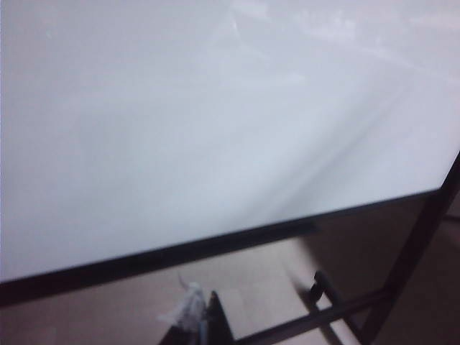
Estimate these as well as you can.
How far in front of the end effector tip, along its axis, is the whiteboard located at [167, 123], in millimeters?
297 mm in the pointing direction.

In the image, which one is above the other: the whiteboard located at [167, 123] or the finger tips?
In the image, the whiteboard located at [167, 123] is above the finger tips.

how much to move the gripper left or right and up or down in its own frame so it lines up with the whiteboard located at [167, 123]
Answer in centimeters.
Move the gripper 7.4 cm left and 5.5 cm down.

